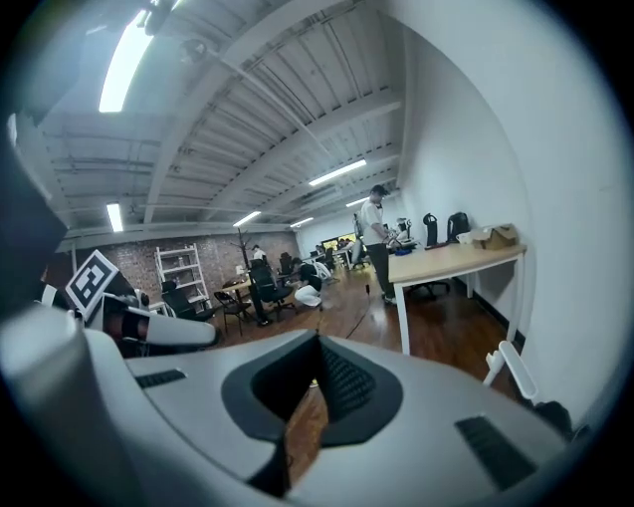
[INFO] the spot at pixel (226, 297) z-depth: 2.17 m
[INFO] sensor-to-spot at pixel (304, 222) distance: 5.78 m
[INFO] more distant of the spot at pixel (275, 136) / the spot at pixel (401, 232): the spot at pixel (401, 232)
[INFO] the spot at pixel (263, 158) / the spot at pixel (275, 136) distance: 0.49 m
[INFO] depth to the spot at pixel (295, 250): 5.95 m
